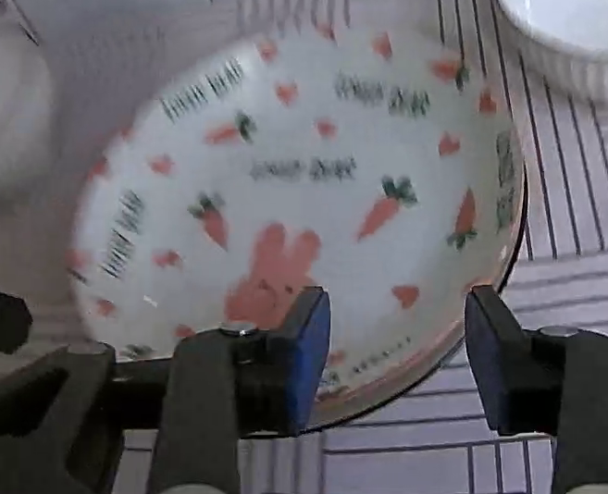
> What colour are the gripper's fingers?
The gripper's fingers are black.
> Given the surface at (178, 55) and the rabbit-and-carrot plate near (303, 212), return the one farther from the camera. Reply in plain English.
The farther one is the surface at (178, 55).
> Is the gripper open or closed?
It is open.
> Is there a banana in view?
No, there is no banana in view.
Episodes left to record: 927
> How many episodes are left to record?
There are 927 episodes left to record.
